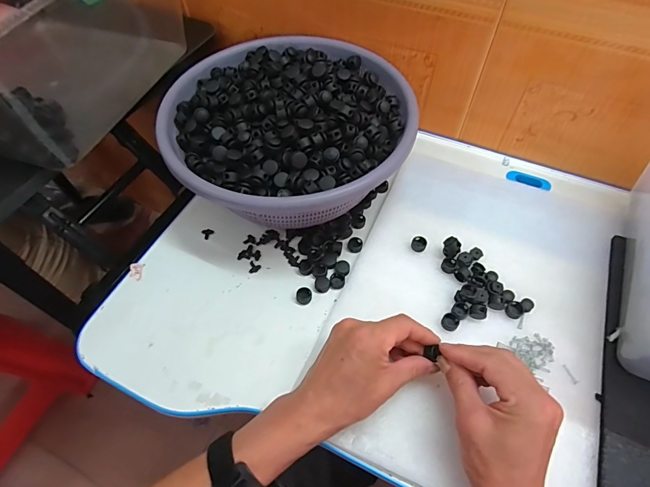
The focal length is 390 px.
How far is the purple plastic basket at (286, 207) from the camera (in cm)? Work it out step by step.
Edge pixels: (155, 129), (418, 129)
Real size ≈ 33.2 cm
Size in the image = 418 − 155 = 263 px
Depth = focal length × real size ÷ size in the image = 390 × 33.2 ÷ 263 = 49.2 cm
